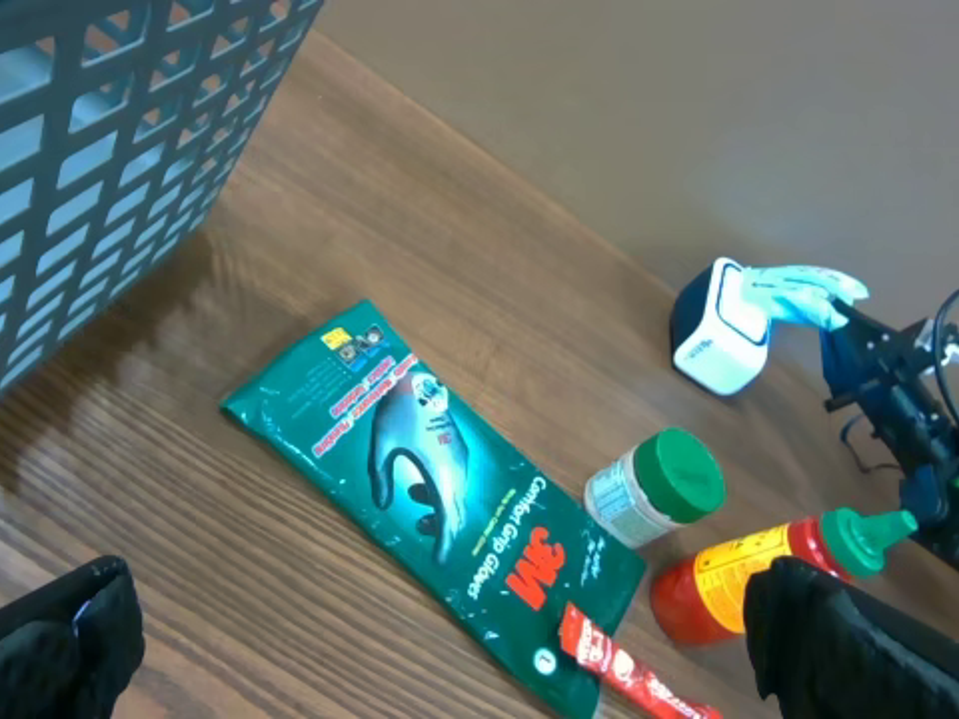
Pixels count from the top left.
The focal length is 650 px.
(1) Would shoving the grey grid leftward bring it closer to the middle of the picture?
Solution: no
(2) After rotating this photo by 360 degrees, is the grey grid to the right or left of the pack?
Solution: left
(3) Which direction, right or left, do you sweep the bottle at x=658, y=490 to get it farther from the gripper, as the camera sees it?
Solution: right
(4) Would the bottle at x=658, y=490 need a longer hook than the grey grid to pull it in to the camera?
Solution: yes
(5) Would the bottle at x=658, y=490 mostly fit inside a crop of the image's right half?
Solution: yes
(6) Reading the photo row by row from the bottom, which of the grey grid or the bottle at x=658, y=490 would you reach first?
Solution: the bottle
